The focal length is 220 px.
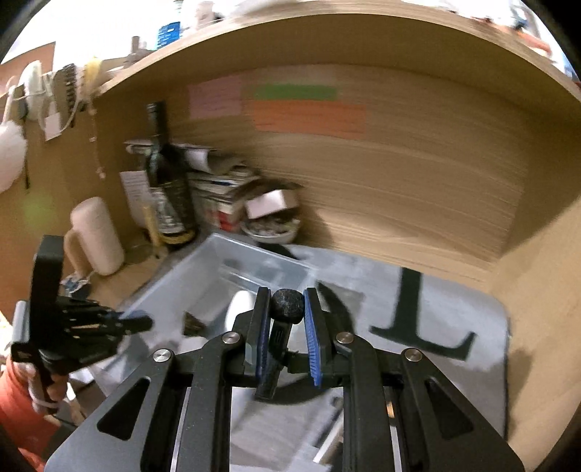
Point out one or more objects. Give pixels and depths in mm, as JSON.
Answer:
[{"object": "bin", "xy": [203, 269], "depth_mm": 316}]

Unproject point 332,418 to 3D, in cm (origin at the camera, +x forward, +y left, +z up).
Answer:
(17.8, -5.0, -18.7)

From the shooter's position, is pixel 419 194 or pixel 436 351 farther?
pixel 419 194

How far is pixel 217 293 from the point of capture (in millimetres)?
324

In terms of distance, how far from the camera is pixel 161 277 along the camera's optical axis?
0.348 meters

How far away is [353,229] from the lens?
0.421m

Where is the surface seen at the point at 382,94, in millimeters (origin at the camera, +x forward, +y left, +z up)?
(270, -153, 228)

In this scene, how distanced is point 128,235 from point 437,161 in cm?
65.2

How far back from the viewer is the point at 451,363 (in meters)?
0.205

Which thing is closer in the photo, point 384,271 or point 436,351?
point 436,351

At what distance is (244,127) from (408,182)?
326 millimetres

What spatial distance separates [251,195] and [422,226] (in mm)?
315

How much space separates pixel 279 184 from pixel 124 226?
374mm

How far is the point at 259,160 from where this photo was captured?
17.05 inches

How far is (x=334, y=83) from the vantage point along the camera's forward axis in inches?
11.52

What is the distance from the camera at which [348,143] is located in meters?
0.343

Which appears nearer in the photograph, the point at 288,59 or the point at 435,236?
the point at 288,59

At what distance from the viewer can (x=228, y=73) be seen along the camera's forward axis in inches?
13.25
